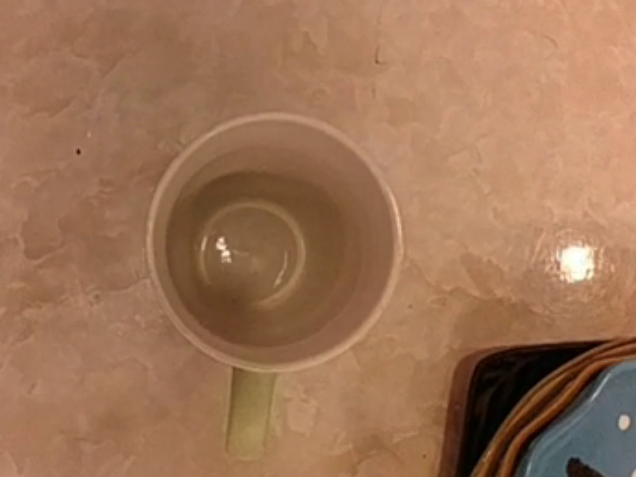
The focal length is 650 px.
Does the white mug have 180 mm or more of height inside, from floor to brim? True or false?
false

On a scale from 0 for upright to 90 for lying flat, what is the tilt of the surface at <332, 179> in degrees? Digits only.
6

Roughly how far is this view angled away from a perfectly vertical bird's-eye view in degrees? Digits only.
11

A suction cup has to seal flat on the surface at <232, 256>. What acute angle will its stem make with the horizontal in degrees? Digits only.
89

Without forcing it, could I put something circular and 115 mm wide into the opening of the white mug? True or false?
false

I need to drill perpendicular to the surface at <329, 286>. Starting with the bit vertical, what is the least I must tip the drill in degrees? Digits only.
85

